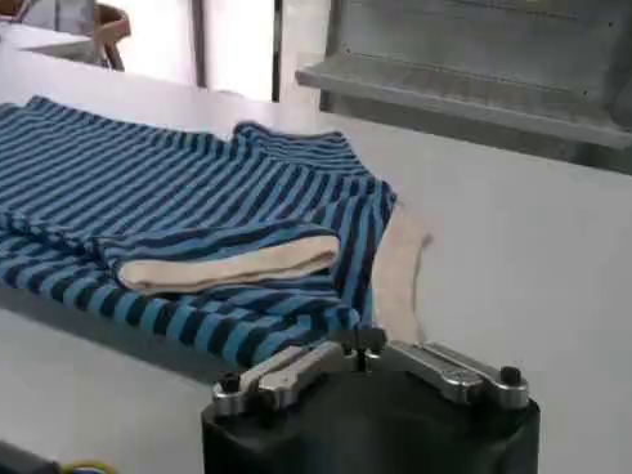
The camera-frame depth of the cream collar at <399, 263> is 33.6 cm.
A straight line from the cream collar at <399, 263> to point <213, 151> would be 26.5 cm long.
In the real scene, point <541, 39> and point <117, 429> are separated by 150.0 cm, point to point.
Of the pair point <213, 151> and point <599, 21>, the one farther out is point <599, 21>.
